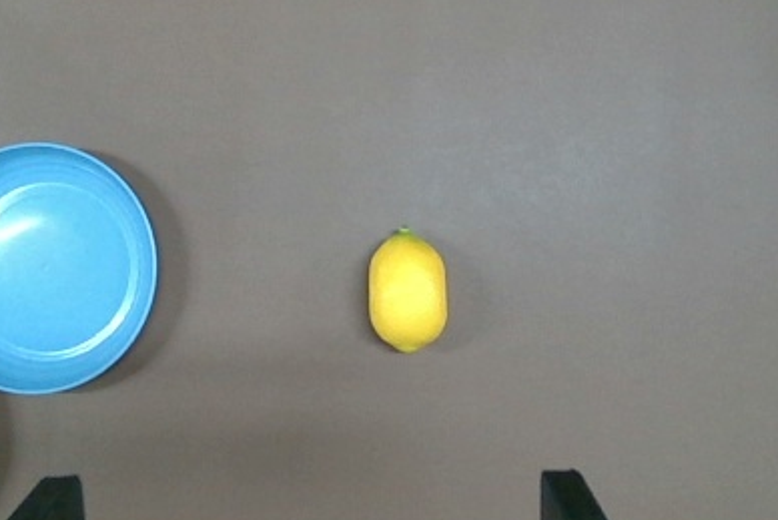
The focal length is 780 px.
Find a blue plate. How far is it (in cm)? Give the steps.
Position in the image: (37, 268)
Edge pixels: (35, 143), (35, 394)
Apparent size = 394 - 143 = 251 px
Actual size ~ 19.6 cm
Distance = focal length * actual size / apparent size = 780 * 19.6 / 251 = 60.9 cm
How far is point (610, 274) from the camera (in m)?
0.607
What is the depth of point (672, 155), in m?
0.610
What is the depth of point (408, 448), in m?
0.608
